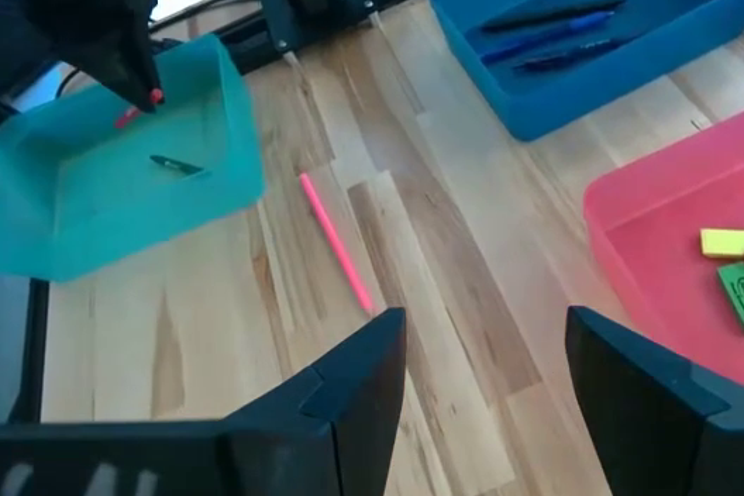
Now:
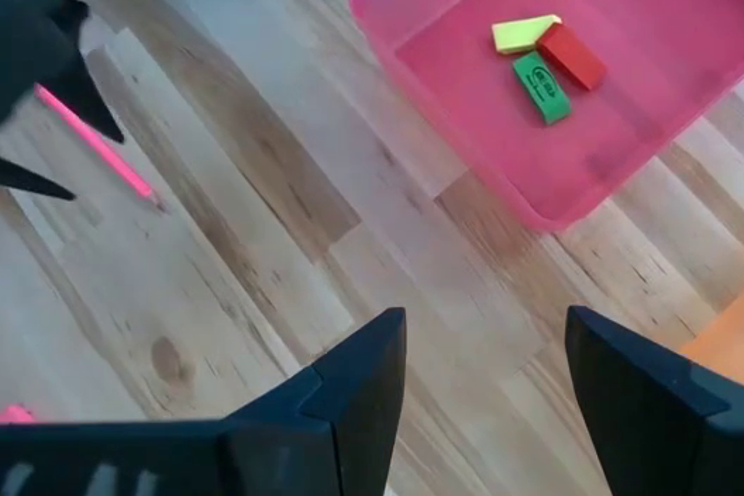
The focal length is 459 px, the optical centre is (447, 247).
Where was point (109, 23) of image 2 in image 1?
[375, 163]
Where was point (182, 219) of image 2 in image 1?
hidden
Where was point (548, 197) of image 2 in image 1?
hidden
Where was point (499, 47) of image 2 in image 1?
[705, 250]
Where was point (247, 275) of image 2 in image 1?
[428, 400]
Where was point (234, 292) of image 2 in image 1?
[414, 412]
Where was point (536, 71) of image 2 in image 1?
[741, 281]
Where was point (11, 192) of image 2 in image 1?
[273, 278]
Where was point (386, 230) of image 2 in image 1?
[564, 396]
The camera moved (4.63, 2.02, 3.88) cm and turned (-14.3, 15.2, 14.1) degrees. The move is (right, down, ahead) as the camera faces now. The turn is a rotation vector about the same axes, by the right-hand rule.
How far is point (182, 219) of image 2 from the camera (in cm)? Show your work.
Match in image 1: hidden, so can't triangulate
Estimated depth ~ 30.7 cm
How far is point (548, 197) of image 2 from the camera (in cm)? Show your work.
Match in image 1: hidden, so can't triangulate
Estimated depth ~ 30.2 cm
